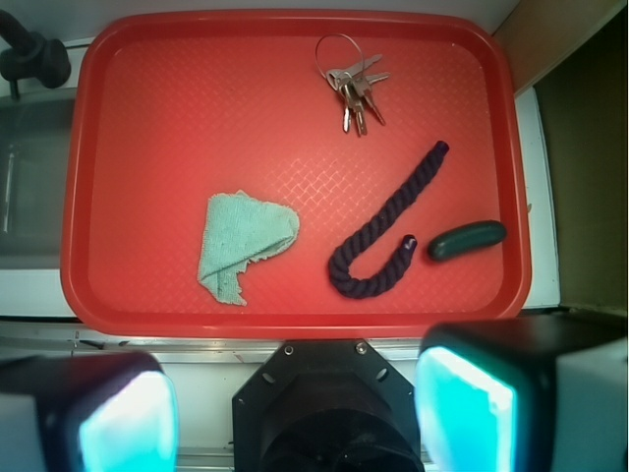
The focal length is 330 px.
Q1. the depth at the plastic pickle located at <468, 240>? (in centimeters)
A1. I'd say 28.4 cm.

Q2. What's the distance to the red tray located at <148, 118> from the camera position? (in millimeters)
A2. That's 307 mm.

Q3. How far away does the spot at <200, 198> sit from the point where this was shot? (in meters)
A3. Depth: 0.300 m.

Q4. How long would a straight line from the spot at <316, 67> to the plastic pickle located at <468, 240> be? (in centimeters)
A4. About 21.9 cm apart.

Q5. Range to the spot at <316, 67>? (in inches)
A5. About 12.4 in.

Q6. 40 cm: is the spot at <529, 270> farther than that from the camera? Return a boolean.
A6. false

